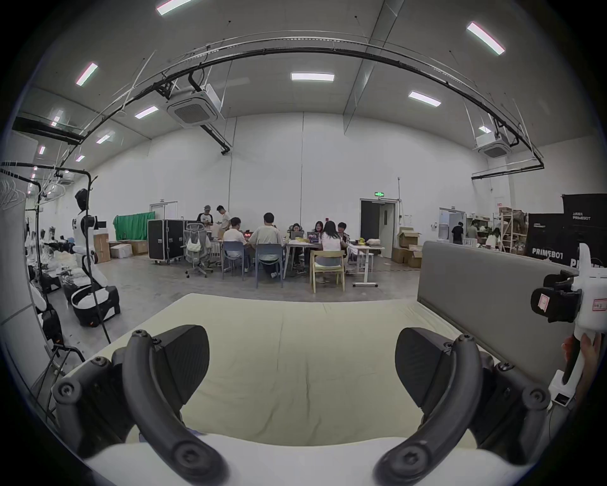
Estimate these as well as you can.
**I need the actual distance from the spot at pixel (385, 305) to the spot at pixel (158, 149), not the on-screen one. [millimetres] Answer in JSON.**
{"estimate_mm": 9617}

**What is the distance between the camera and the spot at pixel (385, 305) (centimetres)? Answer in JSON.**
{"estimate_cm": 127.0}

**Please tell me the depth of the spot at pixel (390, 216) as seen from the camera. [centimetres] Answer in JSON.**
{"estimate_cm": 635.2}

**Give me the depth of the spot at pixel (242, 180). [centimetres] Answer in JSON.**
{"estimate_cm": 592.0}

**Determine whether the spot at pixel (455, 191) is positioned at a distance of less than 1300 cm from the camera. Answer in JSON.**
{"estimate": true}

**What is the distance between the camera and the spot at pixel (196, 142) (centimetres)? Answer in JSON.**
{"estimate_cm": 570.1}

